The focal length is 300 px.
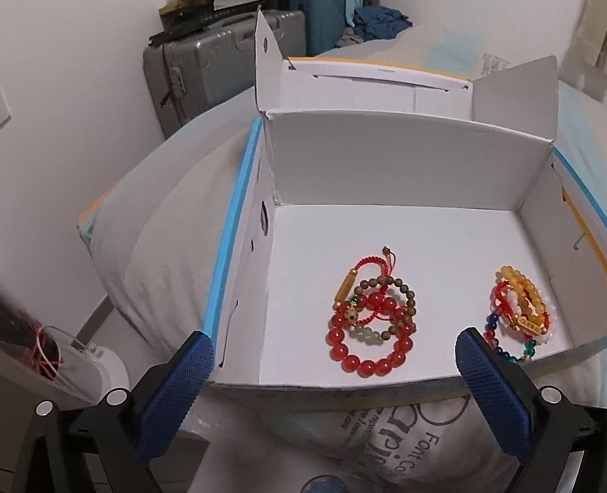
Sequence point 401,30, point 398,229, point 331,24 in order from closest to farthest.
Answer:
point 398,229
point 331,24
point 401,30

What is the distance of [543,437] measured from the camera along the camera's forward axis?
4.2cm

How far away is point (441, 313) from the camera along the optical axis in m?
0.259

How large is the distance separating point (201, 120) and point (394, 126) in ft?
1.440

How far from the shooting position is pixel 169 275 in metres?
0.320

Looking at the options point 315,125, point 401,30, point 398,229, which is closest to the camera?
point 315,125

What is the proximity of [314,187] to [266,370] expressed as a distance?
7.76 inches

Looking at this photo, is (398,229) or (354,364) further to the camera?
(398,229)

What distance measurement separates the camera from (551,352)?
217 mm

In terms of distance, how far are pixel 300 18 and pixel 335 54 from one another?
0.163 metres

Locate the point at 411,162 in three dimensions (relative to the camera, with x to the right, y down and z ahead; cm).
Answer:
(11.2, -9.0, 29.7)

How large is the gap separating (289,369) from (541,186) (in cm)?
35.5

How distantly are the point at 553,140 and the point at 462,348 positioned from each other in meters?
0.324

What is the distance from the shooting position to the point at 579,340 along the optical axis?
0.686 feet

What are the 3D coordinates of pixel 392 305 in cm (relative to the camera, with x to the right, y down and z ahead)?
(7.9, 5.2, 25.8)

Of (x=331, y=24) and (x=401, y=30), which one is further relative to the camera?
(x=401, y=30)

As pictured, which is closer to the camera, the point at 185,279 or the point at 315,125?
the point at 315,125

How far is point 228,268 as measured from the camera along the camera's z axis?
166 millimetres

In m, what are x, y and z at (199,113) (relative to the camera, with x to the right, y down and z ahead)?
(-0.266, -0.331, 0.673)

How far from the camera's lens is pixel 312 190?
1.094ft

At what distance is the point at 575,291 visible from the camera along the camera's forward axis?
0.731 feet

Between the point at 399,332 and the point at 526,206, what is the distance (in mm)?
258

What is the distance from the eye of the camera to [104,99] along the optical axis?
0.605 m
